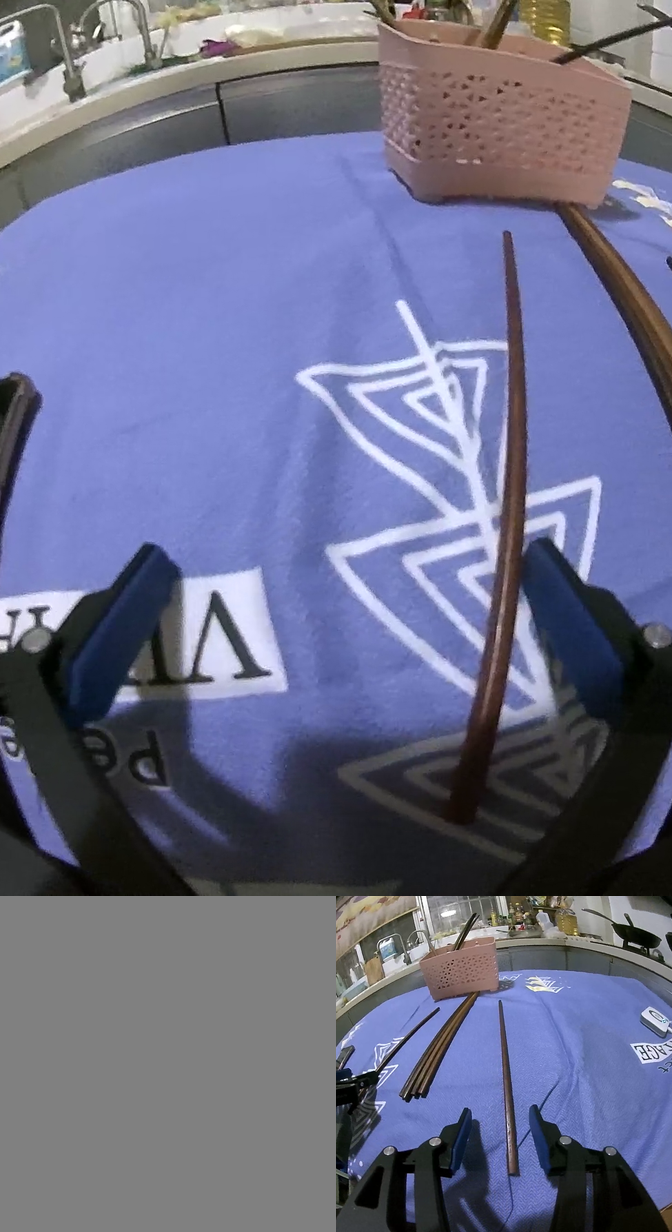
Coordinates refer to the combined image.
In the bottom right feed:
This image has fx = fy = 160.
checking depth order, the spot at (508, 1167) or the pink perforated basket at (462, 966) nearer the camera?
The spot at (508, 1167).
checking depth order, the spot at (505, 989) or the blue cloth at (576, 1064) nearer the camera?
The blue cloth at (576, 1064).
checking depth order, the spot at (483, 1137) or the kitchen counter at (550, 944) nearer the camera?
The spot at (483, 1137).
checking depth order, the spot at (509, 1092) or the spot at (465, 1071) nearer the camera?
The spot at (509, 1092).
checking depth order, the spot at (570, 1123) or the spot at (479, 968) nearer the camera?
The spot at (570, 1123).
Now find how far the kitchen counter at (550, 944) is from the blue cloth at (576, 1064).
Around 92.2 cm.
How far from the pink perforated basket at (462, 966) is the spot at (483, 1137)?
Around 29.7 cm.
